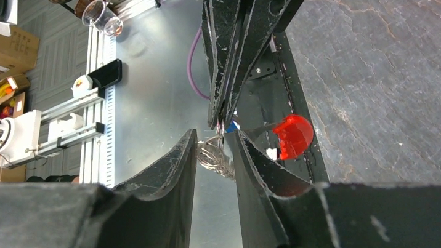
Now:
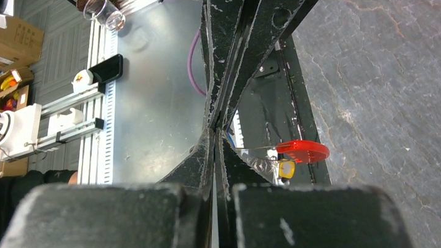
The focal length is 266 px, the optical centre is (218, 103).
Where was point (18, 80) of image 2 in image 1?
[14, 87]
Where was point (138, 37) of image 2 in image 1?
[137, 42]
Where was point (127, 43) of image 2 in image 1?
[125, 48]
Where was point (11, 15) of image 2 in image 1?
[14, 23]
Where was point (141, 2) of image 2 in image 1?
[138, 8]
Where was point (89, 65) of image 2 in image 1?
[88, 71]
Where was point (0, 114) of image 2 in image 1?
[1, 120]
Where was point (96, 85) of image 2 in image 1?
[96, 90]
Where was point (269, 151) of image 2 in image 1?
[268, 150]
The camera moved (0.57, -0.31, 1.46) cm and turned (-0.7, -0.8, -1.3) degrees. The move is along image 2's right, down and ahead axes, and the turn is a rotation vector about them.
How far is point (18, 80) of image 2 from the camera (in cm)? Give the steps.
In image 1: (14, 87)
Lens distortion: small
Without the rotation = (14, 87) rotated by (0.7, 0.8, 1.3) degrees = (20, 79)
Shift in x = 20 - 18 = 2 px, too small to triangulate
Depth by eye: about 233.9 cm
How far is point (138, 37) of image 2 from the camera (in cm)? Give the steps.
In image 1: (137, 42)
Lens distortion: small
Without the rotation = (137, 42) rotated by (0.7, 0.8, 1.3) degrees = (142, 37)
Shift in x = 142 - 138 = 4 px, too small to triangulate
Depth by eye: about 77.8 cm
